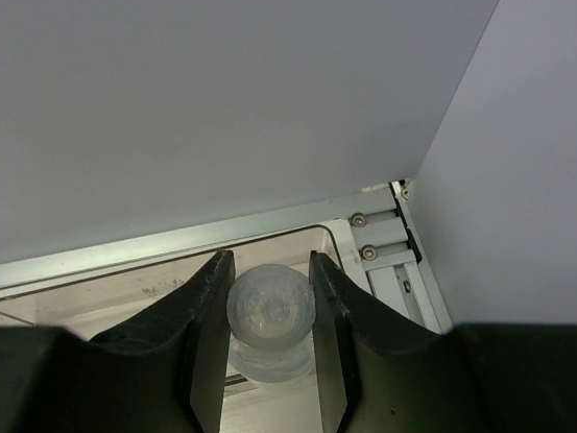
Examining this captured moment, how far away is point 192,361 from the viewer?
0.273ft

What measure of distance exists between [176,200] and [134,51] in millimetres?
144

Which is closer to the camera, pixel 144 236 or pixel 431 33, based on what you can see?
pixel 431 33

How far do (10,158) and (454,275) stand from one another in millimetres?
312

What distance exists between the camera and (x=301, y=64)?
0.217 meters

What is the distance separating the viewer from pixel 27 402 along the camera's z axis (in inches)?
1.37

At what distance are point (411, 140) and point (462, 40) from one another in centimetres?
9.0

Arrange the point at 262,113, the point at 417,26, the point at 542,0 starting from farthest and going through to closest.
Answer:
1. the point at 262,113
2. the point at 417,26
3. the point at 542,0

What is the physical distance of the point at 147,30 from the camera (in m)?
0.177

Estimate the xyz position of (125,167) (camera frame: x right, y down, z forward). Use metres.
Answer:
(-0.107, -0.032, 0.263)

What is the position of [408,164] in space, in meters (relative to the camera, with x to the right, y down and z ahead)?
(0.098, -0.043, 0.339)

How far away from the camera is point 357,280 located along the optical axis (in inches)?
12.19

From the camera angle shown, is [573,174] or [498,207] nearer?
[573,174]

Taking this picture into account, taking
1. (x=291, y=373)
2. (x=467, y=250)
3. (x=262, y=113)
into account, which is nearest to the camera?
(x=291, y=373)

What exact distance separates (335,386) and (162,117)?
0.604 feet

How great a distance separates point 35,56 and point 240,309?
5.86 inches

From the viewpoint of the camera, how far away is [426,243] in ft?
1.122

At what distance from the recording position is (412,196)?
35.9 cm

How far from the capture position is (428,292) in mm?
330

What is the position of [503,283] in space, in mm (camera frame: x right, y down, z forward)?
(134, 42, 263)

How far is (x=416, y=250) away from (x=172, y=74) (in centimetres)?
23.3

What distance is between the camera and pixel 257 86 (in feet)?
0.736

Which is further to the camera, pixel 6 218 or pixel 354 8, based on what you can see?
pixel 6 218
